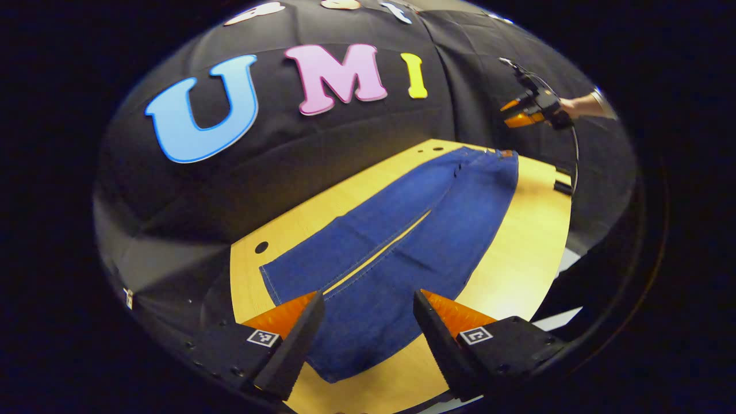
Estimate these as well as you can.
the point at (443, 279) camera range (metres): 0.267
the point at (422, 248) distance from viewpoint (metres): 0.333
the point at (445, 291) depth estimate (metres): 0.246
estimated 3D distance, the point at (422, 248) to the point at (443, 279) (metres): 0.083
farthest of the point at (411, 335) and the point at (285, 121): point at (285, 121)
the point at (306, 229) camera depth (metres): 0.472
